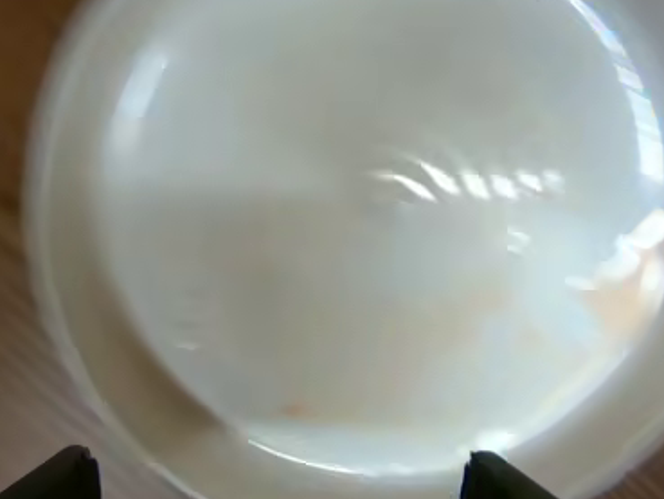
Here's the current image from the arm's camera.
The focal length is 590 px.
Estimate, in the real 3D scene, the distance from the spot at (358, 341) to the plates at (405, 213). -> 4.2 centimeters
Estimate depth: the plates at (405, 213). -> 17.9 centimeters
distance camera the spot at (461, 2) -> 16.5 centimeters
depth from camera for the spot at (542, 161) -> 17.5 centimeters
Camera-to-spot at (261, 190) range? -> 17.6 centimeters
What is the depth value of the spot at (655, 359)? -> 18.0 centimeters
